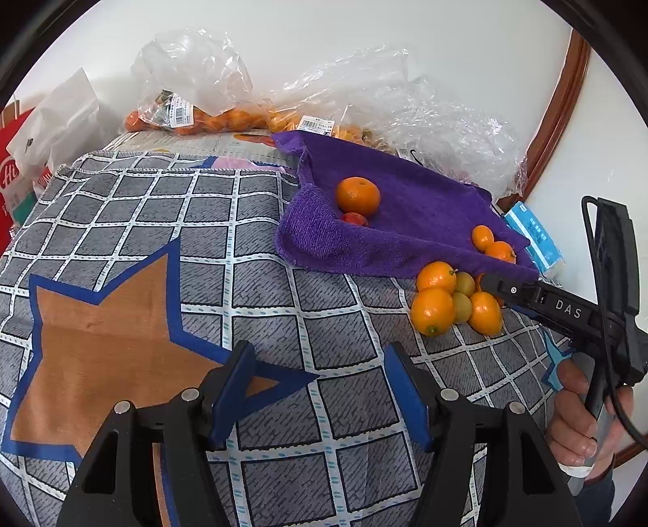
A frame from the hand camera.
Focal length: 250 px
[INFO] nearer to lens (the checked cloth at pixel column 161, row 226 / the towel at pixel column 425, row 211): checked cloth
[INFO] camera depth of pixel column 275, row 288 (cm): 15
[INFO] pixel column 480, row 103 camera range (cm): 38
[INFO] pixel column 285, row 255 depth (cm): 15
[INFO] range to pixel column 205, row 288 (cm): 13
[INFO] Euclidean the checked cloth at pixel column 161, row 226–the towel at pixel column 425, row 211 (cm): 29
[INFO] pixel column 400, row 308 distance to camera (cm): 17
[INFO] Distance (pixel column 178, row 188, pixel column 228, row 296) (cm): 13
